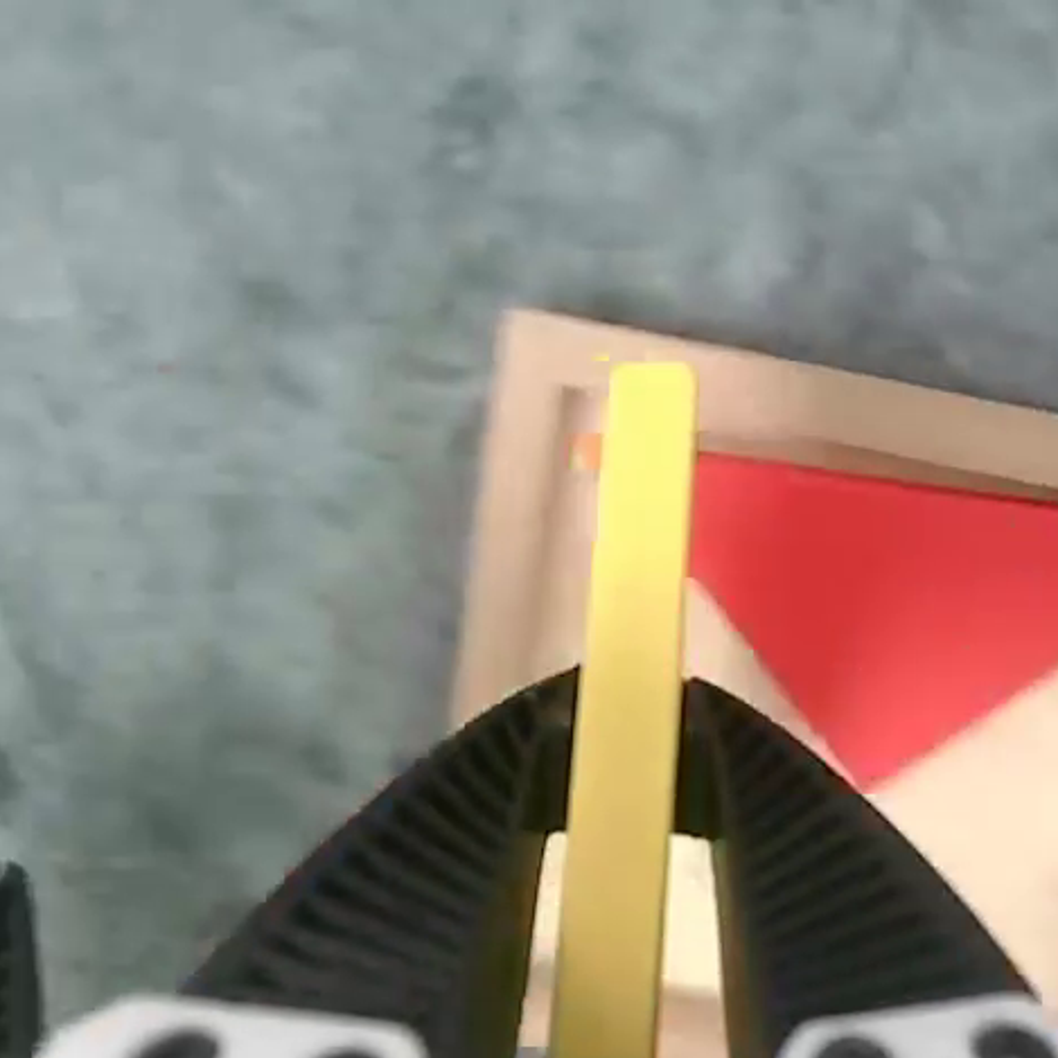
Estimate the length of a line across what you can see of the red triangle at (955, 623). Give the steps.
True span: about 4.0 cm
Edges: (939, 743), (973, 493)
Span in pixels = sqrt((973 - 939)^2 + (743 - 493)^2) = 252 px
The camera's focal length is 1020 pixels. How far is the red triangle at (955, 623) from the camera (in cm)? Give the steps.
Depth = focal length * true span / span in pixels = 1020 * 4.0 / 252 = 16.2 cm
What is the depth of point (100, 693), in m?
0.182
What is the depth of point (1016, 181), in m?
0.146
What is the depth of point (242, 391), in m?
0.167
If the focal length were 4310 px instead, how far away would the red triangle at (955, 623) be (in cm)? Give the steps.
Depth = focal length * true span / span in pixels = 4310 * 4.0 / 252 = 68.4 cm
